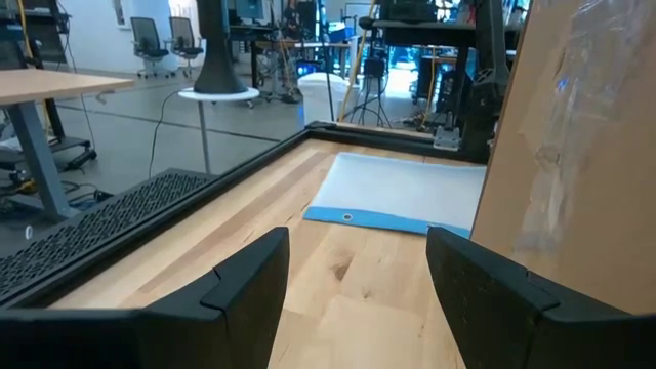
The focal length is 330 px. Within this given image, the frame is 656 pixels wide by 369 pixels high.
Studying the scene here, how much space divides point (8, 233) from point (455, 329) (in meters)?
2.017

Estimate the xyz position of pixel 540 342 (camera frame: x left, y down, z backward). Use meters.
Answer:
(-0.037, 0.027, -0.058)

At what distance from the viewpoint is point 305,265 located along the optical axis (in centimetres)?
35.7

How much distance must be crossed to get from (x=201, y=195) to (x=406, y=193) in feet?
1.023

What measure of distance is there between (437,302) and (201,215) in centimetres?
31.0

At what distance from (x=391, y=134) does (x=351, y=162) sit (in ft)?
0.618

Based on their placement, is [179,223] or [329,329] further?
[179,223]

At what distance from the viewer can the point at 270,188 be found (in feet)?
1.748

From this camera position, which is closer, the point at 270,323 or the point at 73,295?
the point at 270,323

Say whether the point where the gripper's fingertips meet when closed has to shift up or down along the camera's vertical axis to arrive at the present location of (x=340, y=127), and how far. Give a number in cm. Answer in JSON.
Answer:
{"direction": "up", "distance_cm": 16.8}

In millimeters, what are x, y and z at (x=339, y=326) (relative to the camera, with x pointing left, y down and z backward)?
(-8, 119, -284)

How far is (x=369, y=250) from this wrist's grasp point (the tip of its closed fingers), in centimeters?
28.5

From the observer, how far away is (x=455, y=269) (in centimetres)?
8.7

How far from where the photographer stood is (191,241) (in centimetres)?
38.9

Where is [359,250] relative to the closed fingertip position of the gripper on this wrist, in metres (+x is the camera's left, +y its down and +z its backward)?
(-0.023, 0.055, -0.277)

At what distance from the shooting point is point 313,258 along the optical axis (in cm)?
36.8

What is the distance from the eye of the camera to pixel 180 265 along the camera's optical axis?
347mm

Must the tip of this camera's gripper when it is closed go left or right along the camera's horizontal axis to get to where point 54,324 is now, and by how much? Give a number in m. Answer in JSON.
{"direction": "left", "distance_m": 0.039}

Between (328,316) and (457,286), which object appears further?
(328,316)

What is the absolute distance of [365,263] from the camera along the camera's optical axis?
14.36 inches

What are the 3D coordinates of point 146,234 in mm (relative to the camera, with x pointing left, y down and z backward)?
(220, 56, -393)

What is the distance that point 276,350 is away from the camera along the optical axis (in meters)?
0.261

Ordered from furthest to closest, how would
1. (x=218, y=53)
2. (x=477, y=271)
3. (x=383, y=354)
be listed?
(x=218, y=53) > (x=383, y=354) > (x=477, y=271)

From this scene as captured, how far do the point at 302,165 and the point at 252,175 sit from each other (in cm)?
10.3

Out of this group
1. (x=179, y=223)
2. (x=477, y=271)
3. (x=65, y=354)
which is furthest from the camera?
(x=179, y=223)

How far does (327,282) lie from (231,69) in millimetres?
1495

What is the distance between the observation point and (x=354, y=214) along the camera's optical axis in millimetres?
461
